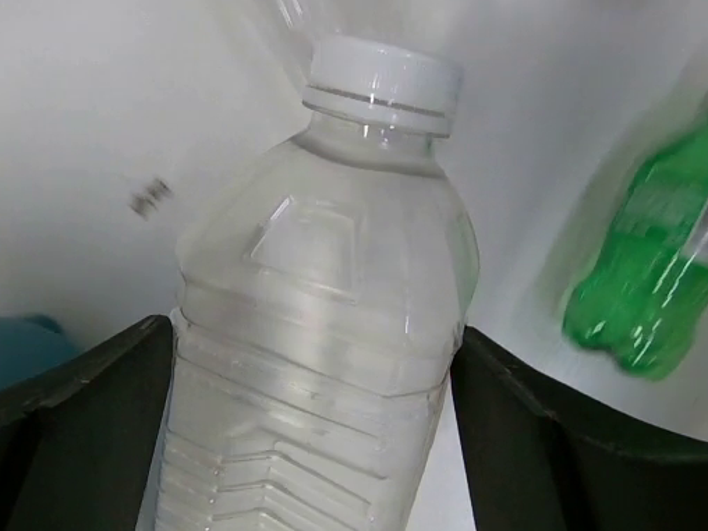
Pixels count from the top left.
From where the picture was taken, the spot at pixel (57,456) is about 3 inches away.
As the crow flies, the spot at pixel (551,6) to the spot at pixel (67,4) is 12 inches.
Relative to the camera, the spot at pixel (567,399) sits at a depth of 4 inches.
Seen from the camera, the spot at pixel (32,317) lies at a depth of 15 inches.
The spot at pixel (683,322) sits 11 inches from the camera.
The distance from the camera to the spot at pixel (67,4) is 14 inches.
